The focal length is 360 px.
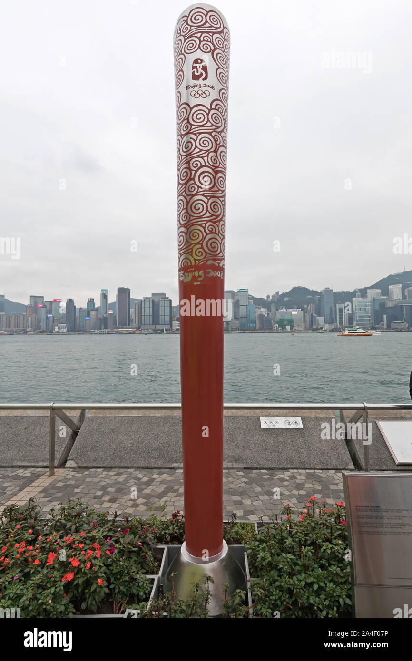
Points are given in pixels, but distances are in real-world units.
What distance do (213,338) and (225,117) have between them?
1.87 metres

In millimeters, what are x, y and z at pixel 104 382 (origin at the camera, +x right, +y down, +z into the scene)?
(-12558, 6471, 44531)

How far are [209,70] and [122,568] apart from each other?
14.0 ft

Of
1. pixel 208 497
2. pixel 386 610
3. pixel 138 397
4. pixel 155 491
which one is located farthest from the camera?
pixel 138 397

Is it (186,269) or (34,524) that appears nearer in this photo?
(186,269)

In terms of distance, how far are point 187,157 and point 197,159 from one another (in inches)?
3.6

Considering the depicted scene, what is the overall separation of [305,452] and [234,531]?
115 inches

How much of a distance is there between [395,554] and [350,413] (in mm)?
4356

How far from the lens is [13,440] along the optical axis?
6.70m

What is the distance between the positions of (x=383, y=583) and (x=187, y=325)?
231 cm

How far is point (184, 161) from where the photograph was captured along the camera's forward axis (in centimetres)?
299

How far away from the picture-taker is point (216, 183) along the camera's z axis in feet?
9.76

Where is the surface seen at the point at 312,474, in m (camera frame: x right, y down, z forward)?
(1.75, 2.38, 5.91)

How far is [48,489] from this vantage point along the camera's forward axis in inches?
217

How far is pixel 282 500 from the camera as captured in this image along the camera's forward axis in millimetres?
5129

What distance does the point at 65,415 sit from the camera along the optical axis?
646cm

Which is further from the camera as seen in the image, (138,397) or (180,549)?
(138,397)

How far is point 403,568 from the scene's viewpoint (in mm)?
2438

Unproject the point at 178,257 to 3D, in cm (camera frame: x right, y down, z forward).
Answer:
(-24, -63, 308)

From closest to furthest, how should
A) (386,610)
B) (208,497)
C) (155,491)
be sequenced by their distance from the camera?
1. (386,610)
2. (208,497)
3. (155,491)

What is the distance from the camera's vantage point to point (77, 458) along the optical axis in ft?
21.1

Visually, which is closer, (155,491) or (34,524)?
(34,524)

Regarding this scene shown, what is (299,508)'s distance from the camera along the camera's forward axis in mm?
4840
